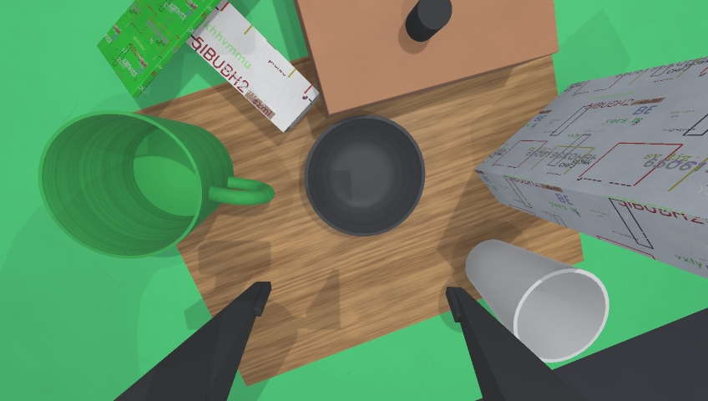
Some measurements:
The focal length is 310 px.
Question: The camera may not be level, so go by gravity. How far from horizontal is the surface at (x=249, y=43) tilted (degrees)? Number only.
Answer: 0

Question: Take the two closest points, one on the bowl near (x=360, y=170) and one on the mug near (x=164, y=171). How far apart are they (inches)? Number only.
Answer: 1.0

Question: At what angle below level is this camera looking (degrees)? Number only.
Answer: 76

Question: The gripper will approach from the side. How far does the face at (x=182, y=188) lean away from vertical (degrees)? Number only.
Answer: 90

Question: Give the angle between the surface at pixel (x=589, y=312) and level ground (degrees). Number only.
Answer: 83

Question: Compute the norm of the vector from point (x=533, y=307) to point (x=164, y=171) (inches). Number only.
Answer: 14.0

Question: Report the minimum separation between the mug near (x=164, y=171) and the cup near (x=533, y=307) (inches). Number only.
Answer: 7.7

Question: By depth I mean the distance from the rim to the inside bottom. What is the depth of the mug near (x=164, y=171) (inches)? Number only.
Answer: 3.4

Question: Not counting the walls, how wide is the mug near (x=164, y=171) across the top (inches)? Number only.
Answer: 3.4

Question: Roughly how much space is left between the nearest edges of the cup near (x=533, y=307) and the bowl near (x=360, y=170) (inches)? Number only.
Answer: 3.4

